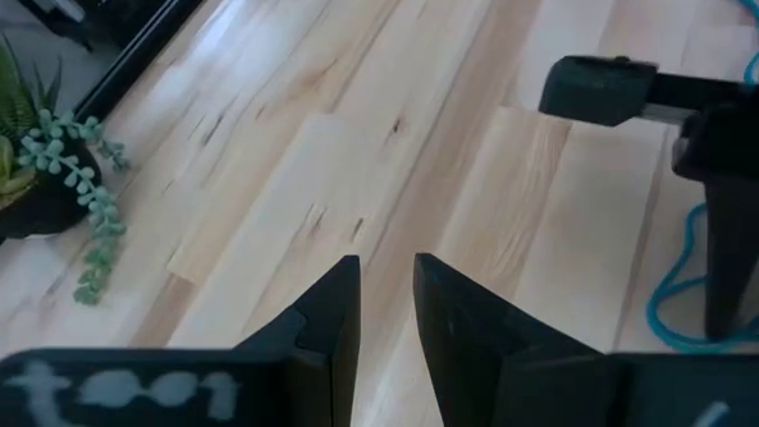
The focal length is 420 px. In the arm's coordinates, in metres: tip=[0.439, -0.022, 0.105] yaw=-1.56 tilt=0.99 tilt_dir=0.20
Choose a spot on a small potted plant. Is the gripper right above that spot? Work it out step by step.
Small potted plant: at (21, 188)
Where the gripper would land: (439, 367)
Error right in the picture ≈ -0.266 m
Error up in the picture ≈ 0.124 m
Picture right, in the arm's axes = (cos(yaw), sin(yaw)) = (cos(-1.56), sin(-1.56)) = (0.011, -1.000)
Picture up, in the arm's axes = (-sin(yaw), cos(yaw)) = (1.000, 0.011)
Move = error right × picture right + error up × picture up = -0.266 × (0.011, -1.000) + 0.124 × (1.000, 0.011) = (0.121, 0.267) m
New position = tip + move = (0.439, -0.022) + (0.121, 0.267) = (0.560, 0.245) m
Length of the move = √(0.121² + 0.267²) = 0.293 m
Lined up (within 0.02 m)? 0.293 ≥ 0.02, so no
